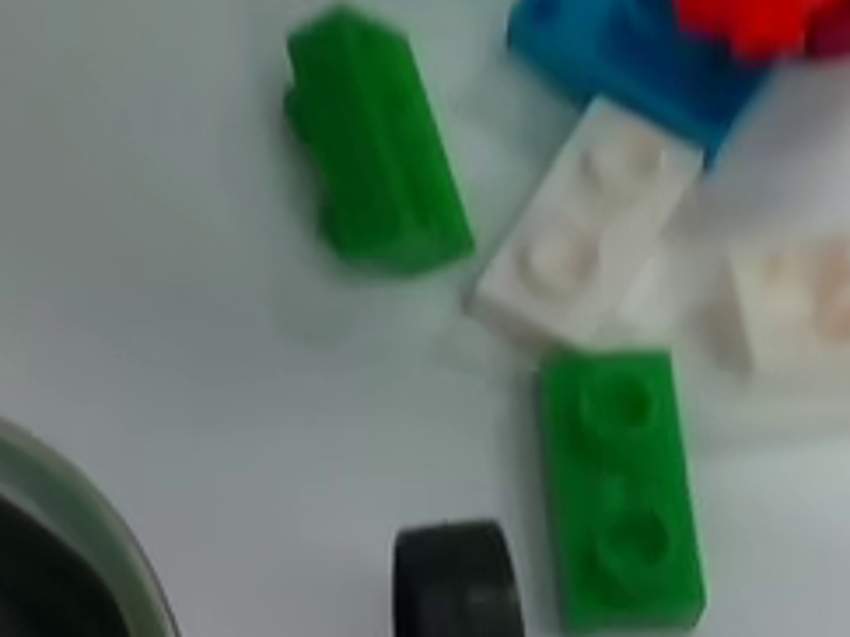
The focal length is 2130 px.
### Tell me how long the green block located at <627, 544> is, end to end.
~0.030 m

